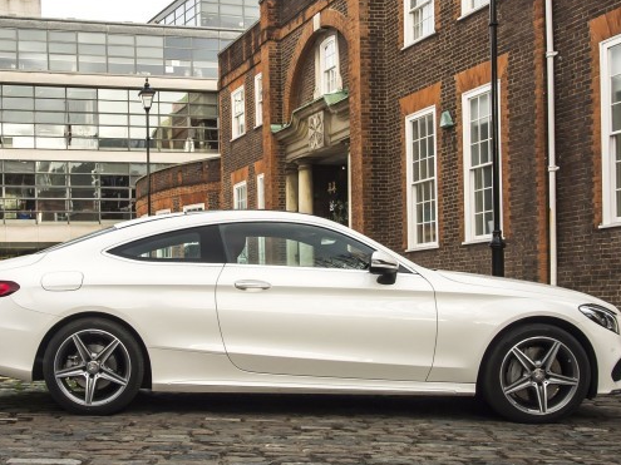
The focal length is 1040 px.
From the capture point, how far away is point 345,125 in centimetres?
2349

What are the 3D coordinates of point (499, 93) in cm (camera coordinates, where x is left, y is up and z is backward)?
(-316, 233, -1749)

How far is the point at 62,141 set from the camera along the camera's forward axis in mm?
52075

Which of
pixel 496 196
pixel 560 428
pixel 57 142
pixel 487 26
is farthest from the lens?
pixel 57 142

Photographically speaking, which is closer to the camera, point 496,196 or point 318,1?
point 496,196

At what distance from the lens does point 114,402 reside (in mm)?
7181

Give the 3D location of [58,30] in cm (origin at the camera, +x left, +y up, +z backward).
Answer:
(1327, 1063, -5426)

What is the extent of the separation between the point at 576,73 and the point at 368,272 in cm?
925

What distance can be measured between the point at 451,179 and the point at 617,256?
513cm

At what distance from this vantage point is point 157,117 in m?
54.9

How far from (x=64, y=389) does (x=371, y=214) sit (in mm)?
15069

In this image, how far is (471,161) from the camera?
18.4 meters

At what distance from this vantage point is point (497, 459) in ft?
19.2

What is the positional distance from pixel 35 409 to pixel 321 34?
19.2 m

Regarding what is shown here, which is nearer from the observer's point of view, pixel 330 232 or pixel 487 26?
pixel 330 232

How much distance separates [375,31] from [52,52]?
1396 inches

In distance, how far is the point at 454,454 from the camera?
19.6 feet

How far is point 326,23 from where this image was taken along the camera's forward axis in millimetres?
24521

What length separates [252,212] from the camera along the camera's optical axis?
7687mm

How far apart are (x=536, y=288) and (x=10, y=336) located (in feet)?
12.2

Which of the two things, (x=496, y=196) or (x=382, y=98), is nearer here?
(x=496, y=196)

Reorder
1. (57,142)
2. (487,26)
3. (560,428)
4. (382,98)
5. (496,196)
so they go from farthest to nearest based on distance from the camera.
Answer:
(57,142)
(382,98)
(487,26)
(496,196)
(560,428)

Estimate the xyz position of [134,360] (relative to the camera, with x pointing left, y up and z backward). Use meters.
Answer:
(1.22, -0.89, -7.16)
